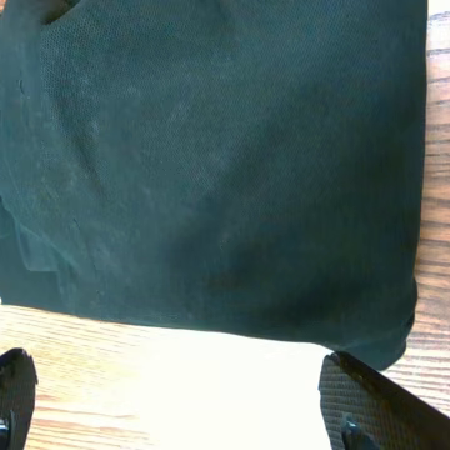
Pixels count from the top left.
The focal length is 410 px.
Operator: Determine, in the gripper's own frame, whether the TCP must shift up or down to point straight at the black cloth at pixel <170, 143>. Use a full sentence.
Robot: In the gripper's frame, the vertical direction toward the black cloth at pixel <170, 143> is up.
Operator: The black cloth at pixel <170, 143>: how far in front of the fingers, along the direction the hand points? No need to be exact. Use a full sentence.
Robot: The along-axis distance from the fingertips to the black cloth at pixel <170, 143> works out to 10 centimeters.
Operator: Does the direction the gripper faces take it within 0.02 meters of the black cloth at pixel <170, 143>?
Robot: no
